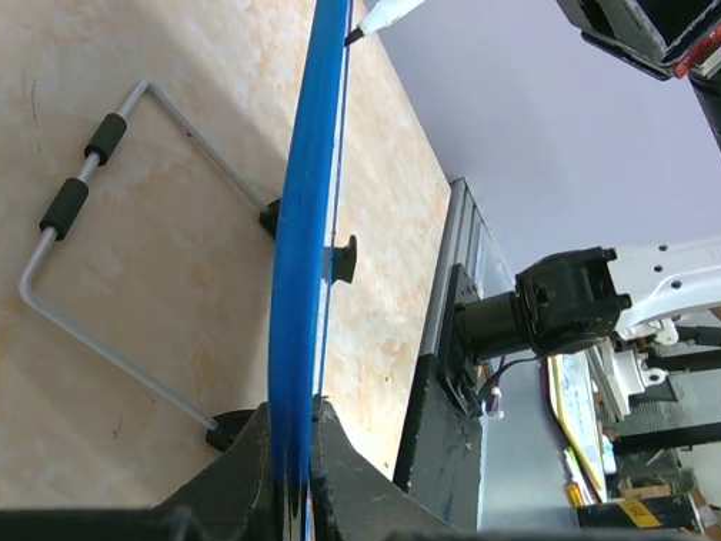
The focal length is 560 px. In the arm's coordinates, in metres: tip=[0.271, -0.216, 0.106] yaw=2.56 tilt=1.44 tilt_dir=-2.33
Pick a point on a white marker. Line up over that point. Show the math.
White marker: pixel (373, 20)
Going straight down, the gripper lands at: (90, 471)
Offset right in the image ≈ -0.008 m (as if seen from straight overhead; perspective puts the point's pixel right of the landing spot)
Offset up in the image ≈ 0.123 m
Image right, in the arm's axes = (cos(yaw), sin(yaw)) = (cos(2.56), sin(2.56)) = (-0.836, 0.549)
Image up, in the arm's axes = (-sin(yaw), cos(yaw)) = (-0.549, -0.836)
Move = offset right * image right + offset up * image up = -0.008 * (-0.836, 0.549) + 0.123 * (-0.549, -0.836) = (-0.061, -0.107) m
Goal = tip + move = (0.271, -0.216) + (-0.061, -0.107) = (0.210, -0.323) m
Distance to move = sqrt((-0.061)^2 + (-0.107)^2) = 0.123 m
Lined up before moving (within 0.02 m)? 0.123 >= 0.02, so no
